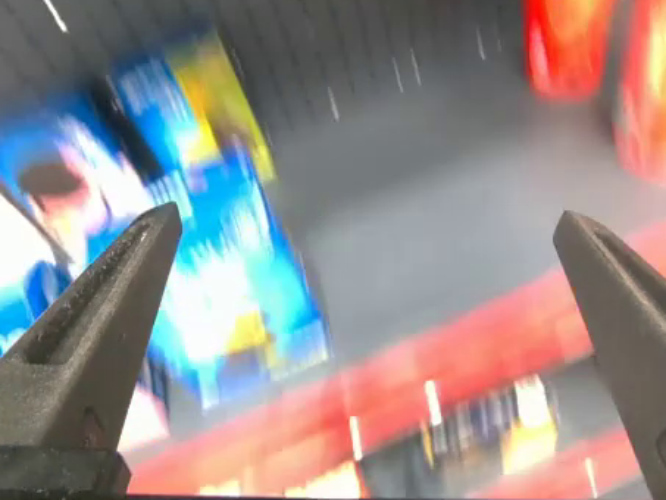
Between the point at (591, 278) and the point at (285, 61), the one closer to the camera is the point at (591, 278).
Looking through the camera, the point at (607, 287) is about 94mm away.
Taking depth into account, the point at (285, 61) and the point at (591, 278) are 441mm apart.
